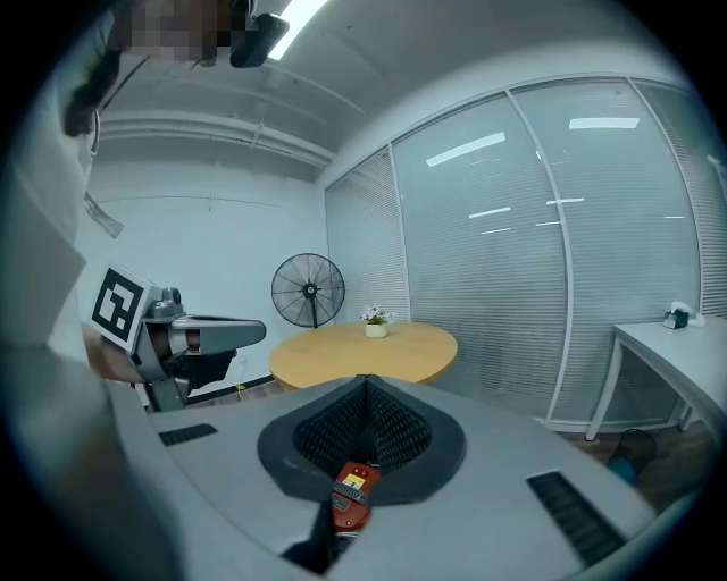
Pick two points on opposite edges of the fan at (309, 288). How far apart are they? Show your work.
Physical span ≈ 74.3 cm
Endpoints: (276, 306), (339, 274)
Apparent span = √((339 - 276)² + (306 - 274)²) = 71 px
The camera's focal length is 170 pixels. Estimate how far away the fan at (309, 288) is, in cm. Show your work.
Distance from the camera = focal length × physical span / apparent span = 170 × 74.3 / 71 = 177.9 cm
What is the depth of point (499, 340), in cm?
92.2
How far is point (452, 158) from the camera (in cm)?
98.8
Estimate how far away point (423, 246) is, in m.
1.25
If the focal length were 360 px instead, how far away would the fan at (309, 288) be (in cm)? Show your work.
Distance from the camera = focal length × physical span / apparent span = 360 × 74.3 / 71 = 376.7 cm
